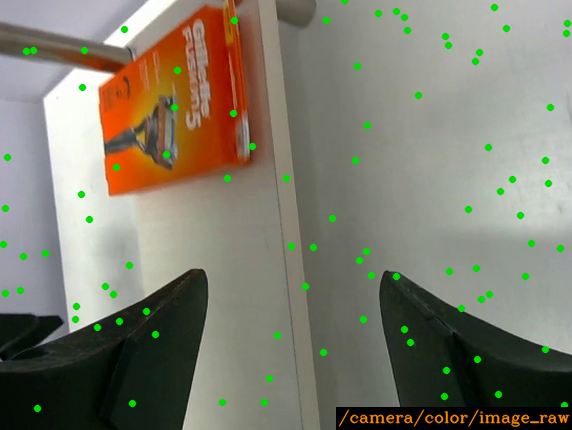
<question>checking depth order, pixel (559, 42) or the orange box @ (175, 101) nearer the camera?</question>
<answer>pixel (559, 42)</answer>
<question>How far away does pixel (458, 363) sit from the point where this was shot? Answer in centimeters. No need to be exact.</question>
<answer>7 centimeters</answer>
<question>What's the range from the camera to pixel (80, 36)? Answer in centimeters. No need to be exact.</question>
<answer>58 centimeters</answer>
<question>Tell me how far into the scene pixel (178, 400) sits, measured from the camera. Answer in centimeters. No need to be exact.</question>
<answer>11 centimeters</answer>
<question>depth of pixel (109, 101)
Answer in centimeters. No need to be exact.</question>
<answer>35 centimeters</answer>
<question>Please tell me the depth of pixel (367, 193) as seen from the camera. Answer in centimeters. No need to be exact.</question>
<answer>28 centimeters</answer>
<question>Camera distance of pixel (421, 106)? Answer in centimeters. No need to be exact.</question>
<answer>25 centimeters</answer>
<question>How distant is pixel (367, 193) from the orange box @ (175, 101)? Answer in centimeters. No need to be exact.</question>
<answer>14 centimeters</answer>
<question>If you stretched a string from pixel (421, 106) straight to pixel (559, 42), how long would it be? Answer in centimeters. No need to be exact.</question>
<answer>8 centimeters</answer>
